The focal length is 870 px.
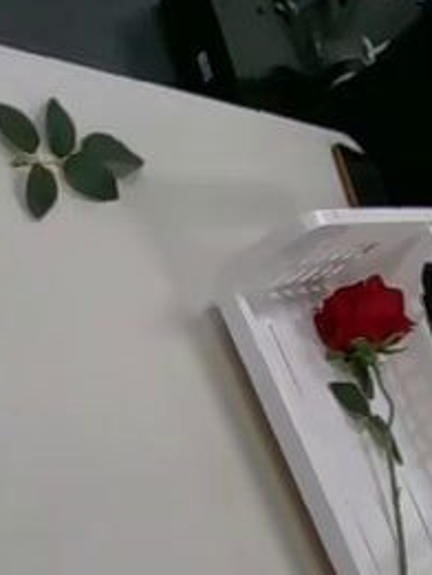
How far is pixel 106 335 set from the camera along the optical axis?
25.10 inches

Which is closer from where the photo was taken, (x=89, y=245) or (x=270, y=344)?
(x=89, y=245)

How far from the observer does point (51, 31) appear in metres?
2.081

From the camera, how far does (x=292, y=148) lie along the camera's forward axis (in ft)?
3.269

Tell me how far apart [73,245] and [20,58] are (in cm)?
17.1

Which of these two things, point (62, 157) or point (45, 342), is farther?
point (62, 157)

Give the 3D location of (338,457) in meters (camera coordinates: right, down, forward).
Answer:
(0.109, 0.152, 0.762)

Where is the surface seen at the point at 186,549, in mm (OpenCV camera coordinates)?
(-21, 185, 596)

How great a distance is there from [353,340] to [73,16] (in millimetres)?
1615

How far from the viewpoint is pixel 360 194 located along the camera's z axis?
1.049m

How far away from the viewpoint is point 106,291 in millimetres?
660

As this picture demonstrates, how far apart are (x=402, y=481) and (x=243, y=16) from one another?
6.133 feet

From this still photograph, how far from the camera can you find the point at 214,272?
773 millimetres

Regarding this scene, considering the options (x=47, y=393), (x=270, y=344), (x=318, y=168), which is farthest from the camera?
(x=318, y=168)

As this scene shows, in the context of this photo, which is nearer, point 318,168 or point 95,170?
point 95,170

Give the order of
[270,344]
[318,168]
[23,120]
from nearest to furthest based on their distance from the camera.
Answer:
[23,120], [270,344], [318,168]

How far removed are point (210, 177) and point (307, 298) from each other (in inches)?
5.88

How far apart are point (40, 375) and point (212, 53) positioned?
185.9 cm

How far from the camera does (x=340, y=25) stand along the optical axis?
2.263 meters

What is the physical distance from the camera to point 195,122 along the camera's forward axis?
868 millimetres

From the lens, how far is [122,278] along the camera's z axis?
0.680 metres

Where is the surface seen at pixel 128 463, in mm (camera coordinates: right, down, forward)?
(-61, 123, 595)

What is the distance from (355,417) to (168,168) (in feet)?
0.949
